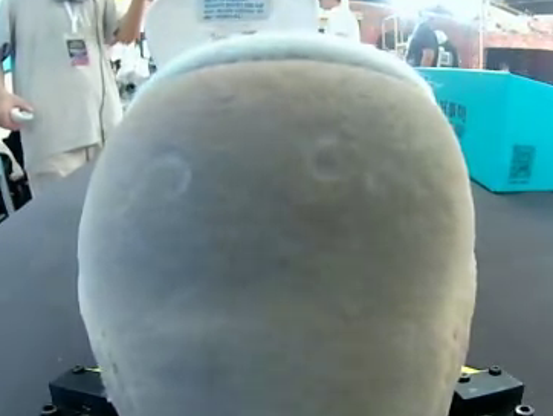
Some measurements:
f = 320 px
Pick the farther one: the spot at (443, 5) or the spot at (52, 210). The spot at (443, 5).
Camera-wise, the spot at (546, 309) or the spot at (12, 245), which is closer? The spot at (546, 309).
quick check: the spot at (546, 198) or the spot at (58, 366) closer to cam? The spot at (58, 366).
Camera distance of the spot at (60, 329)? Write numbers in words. Fifteen centimetres.
